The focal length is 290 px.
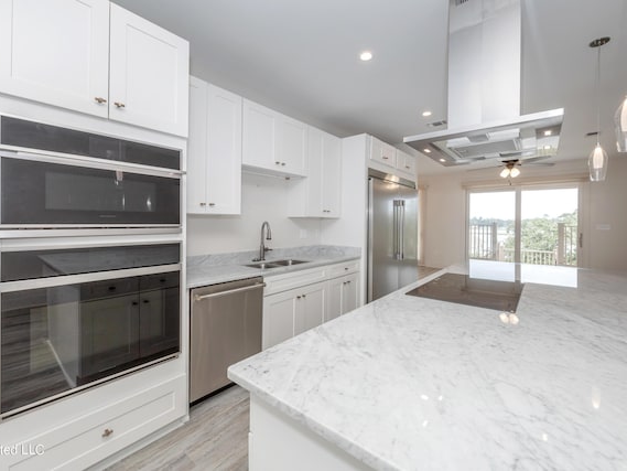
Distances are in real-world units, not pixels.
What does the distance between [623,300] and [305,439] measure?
1.94 metres

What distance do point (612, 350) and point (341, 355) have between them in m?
0.88

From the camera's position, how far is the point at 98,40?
137cm

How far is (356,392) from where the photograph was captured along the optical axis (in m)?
0.68

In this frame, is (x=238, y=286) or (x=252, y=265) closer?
(x=238, y=286)

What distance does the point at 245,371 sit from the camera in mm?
763

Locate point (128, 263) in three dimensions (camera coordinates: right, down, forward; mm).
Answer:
(-977, 145, 1480)

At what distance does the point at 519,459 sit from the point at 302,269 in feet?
7.36

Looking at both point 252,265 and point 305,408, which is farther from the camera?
point 252,265

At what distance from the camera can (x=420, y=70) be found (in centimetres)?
250

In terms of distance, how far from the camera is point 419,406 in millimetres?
628

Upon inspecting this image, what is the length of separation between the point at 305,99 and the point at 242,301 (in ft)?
7.15

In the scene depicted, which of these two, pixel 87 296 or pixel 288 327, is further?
pixel 288 327

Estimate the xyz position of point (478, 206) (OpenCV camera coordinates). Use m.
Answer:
(3.88, -0.68, 7.06)

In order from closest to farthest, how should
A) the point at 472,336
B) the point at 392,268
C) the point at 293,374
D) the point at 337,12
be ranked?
the point at 293,374 < the point at 472,336 < the point at 337,12 < the point at 392,268

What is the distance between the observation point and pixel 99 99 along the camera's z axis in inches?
53.9

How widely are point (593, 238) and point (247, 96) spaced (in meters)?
7.04

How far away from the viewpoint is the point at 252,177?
2.98 metres

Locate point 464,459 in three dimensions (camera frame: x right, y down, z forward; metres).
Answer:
(0.25, 0.37, 0.49)

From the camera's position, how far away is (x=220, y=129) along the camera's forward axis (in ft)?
7.40

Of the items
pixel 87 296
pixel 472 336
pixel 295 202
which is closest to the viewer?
pixel 472 336

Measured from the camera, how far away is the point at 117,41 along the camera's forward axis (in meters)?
1.43

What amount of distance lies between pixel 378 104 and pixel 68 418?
3503 millimetres
